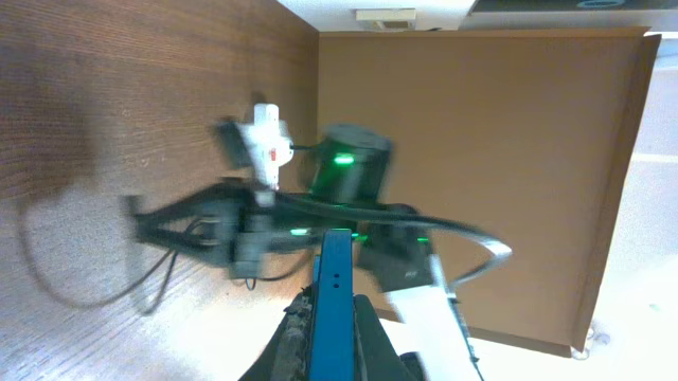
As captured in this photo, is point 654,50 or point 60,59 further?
point 654,50

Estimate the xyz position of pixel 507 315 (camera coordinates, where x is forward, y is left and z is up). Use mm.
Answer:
(993, -489, -362)

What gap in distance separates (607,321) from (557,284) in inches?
89.71

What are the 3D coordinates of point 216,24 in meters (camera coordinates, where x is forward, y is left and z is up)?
(0.475, 0.171, 0.232)

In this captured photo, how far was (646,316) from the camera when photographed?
247.7cm

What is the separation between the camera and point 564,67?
82.6 centimetres

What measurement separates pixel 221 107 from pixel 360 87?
1.749 feet

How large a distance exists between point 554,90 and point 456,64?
247mm

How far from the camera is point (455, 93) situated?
2.938 ft

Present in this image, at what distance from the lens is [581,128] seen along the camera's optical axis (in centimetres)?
84.1

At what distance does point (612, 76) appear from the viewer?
0.81 metres

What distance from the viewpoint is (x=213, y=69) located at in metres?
0.48

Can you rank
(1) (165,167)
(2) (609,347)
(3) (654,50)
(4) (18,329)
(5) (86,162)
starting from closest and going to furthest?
(4) (18,329) < (5) (86,162) < (1) (165,167) < (3) (654,50) < (2) (609,347)

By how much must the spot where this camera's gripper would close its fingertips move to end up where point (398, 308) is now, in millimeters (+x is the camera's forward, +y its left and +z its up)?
(264, -63, -89)

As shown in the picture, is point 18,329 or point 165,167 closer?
point 18,329

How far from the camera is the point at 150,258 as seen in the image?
15.34 inches

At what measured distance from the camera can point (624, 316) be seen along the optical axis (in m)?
2.52

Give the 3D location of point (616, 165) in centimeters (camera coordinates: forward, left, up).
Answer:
(83.2, -67.6, 6.3)

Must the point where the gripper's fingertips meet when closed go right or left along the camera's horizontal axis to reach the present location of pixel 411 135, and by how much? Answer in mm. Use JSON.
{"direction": "right", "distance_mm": 198}

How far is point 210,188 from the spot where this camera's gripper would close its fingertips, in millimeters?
252

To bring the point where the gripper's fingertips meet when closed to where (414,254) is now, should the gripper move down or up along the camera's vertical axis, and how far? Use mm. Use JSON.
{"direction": "down", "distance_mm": 25}

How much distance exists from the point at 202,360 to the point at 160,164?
310 millimetres

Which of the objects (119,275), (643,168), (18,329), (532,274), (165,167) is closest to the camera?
(18,329)

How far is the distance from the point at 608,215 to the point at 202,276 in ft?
3.08

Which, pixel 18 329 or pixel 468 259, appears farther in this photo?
pixel 468 259

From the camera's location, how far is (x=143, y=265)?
379 mm

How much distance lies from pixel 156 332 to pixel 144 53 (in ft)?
1.04
